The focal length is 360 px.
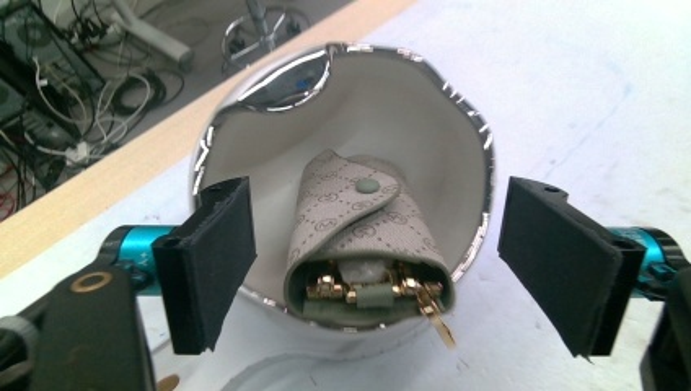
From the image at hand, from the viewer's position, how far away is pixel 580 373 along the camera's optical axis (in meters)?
0.180

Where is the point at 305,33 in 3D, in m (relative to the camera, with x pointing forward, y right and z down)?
(0.380, -0.043, -0.175)

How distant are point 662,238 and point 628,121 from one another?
23.1cm

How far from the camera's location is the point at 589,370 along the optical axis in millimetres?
181

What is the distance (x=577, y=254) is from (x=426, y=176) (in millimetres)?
121

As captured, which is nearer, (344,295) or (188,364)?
(344,295)

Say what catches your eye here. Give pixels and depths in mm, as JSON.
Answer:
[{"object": "white bowl", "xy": [269, 153], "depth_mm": 197}, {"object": "beige patterned pouch", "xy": [359, 237], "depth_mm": 134}]

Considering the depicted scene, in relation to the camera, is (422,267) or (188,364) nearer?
(422,267)

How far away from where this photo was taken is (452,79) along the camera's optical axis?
0.295 meters

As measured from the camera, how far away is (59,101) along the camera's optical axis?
1206 millimetres

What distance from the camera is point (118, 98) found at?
1.319 m

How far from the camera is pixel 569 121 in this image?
26.1 cm

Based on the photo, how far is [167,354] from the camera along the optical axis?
197mm

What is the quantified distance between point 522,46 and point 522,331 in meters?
0.241

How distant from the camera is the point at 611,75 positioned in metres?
0.279

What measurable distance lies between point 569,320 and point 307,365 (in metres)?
0.155

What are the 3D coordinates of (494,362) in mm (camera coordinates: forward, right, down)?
(187, 79, 89)
